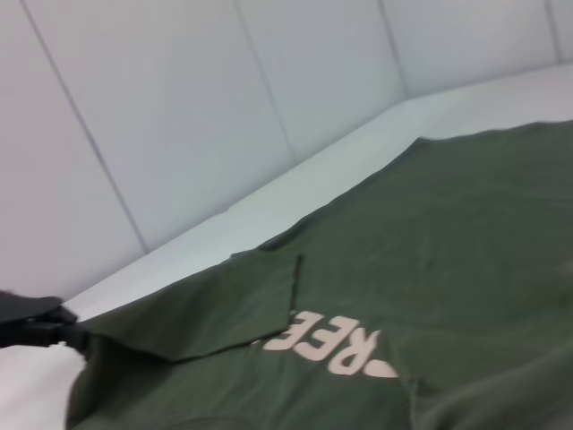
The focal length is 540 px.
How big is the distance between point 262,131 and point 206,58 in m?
0.184

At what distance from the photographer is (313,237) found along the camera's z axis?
709mm

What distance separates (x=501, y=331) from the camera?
1.213 feet

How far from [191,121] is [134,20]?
19.8cm

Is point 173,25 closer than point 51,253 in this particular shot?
No

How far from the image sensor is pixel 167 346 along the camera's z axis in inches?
21.17

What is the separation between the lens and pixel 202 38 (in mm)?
1048

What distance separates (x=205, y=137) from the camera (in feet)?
3.461

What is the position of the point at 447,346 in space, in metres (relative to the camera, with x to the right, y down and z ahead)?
(0.107, 0.089, 0.377)

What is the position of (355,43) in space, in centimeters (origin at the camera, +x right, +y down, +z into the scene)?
(15.2, -41.3, 129.2)

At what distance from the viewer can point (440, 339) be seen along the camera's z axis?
38.9 centimetres

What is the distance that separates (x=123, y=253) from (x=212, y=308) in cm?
41.6

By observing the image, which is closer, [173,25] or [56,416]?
[56,416]

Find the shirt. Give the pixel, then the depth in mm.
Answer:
(447, 260), 498 mm

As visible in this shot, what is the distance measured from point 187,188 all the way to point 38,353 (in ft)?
1.364

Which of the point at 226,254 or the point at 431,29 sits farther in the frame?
the point at 431,29

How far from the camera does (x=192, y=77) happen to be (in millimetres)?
1036

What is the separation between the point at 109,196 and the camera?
94.0 centimetres
